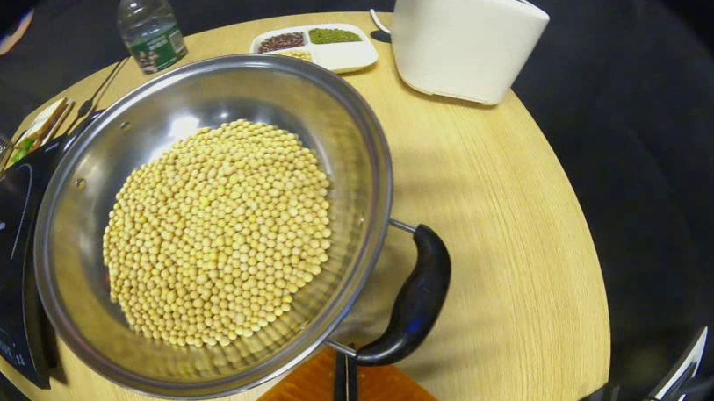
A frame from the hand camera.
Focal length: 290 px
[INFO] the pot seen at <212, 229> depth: 17.5 cm
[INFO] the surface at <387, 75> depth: 30.9 cm
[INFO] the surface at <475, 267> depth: 18.8 cm
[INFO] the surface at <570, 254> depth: 19.4 cm
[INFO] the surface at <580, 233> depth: 20.6 cm
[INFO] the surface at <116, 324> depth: 12.4 cm
